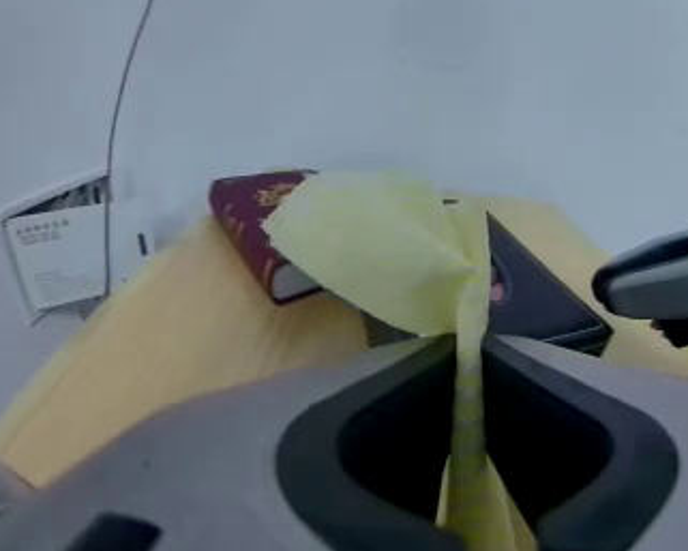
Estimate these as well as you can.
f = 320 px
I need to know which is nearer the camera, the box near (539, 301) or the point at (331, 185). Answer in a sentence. Of the two, the box near (539, 301) and the point at (331, 185), the one nearest the camera is the point at (331, 185).
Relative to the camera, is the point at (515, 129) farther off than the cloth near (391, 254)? Yes.
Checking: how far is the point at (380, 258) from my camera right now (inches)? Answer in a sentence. From the lens, the point at (380, 258) is about 4.4 inches away.
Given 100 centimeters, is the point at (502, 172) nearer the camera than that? Yes.
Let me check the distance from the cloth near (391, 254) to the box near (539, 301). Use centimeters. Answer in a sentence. The actual distance between the cloth near (391, 254) and the box near (539, 301) is close to 12.1 centimeters.
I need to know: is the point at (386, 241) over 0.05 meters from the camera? Yes.
